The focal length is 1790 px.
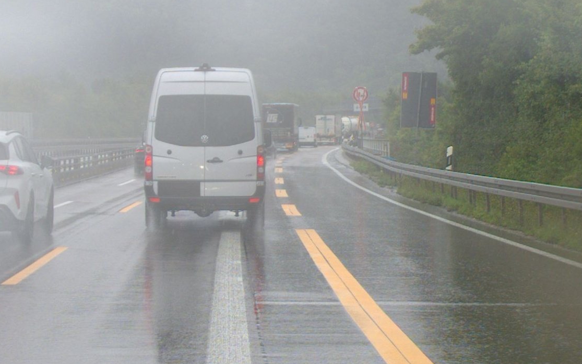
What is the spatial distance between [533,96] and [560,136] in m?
9.97

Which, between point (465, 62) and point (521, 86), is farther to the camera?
point (465, 62)

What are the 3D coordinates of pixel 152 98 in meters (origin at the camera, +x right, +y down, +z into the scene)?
(-2.18, -1.30, 28.10)

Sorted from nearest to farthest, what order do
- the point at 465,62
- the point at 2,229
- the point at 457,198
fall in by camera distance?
the point at 2,229 < the point at 457,198 < the point at 465,62

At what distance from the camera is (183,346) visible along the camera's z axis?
28.1 metres

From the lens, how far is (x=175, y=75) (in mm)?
28154

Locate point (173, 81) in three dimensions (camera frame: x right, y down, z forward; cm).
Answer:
(-186, -157, 2814)

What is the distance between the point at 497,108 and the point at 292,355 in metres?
40.6

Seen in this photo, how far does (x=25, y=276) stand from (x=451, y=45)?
41595 millimetres

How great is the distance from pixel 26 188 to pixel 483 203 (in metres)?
15.9

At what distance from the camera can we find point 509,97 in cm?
6090

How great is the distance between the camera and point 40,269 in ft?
66.4

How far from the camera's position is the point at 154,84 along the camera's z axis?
2807cm

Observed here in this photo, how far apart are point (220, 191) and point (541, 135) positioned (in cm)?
2685

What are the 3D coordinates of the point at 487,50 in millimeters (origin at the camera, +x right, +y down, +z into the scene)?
(6785, -4507, 62105)

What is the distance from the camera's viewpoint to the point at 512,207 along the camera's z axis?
33015 millimetres

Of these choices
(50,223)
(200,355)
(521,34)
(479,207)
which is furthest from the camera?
(521,34)

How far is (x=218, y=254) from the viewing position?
2812 cm

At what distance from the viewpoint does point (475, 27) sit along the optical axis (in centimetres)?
6219

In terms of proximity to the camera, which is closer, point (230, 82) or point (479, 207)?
point (230, 82)

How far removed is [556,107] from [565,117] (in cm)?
510

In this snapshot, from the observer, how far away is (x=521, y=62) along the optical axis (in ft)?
195

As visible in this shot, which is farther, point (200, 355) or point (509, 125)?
point (509, 125)
